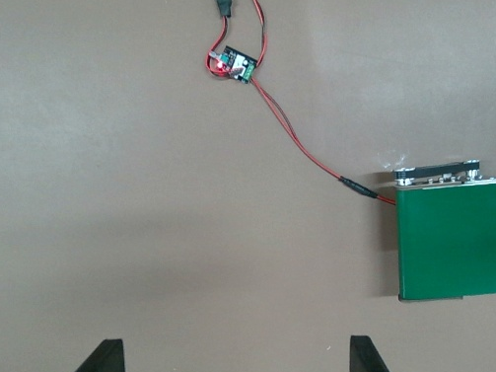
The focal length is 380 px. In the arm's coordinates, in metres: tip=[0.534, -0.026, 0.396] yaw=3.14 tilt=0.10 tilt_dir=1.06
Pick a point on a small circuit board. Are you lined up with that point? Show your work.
Small circuit board: pixel (237, 63)
Spot straight below the gripper: (269, 196)
Offset right in the picture ≈ -0.040 m
Offset up in the picture ≈ 0.188 m
Picture right, in the arm's axes = (cos(yaw), sin(yaw)) = (cos(3.14), sin(3.14)) = (-1.000, 0.002)
Picture up, in the arm's axes = (-sin(yaw), cos(yaw)) = (-0.002, -1.000)
Move = offset right * picture right + offset up * picture up = -0.040 * (-1.000, 0.002) + 0.188 * (-0.002, -1.000) = (0.040, -0.188) m
Goal = tip + move = (0.534, -0.026) + (0.040, -0.188) = (0.574, -0.214) m
Length of the move = sqrt(0.040^2 + (-0.188)^2) = 0.192 m
Lined up (within 0.02 m)? 0.192 >= 0.02, so no
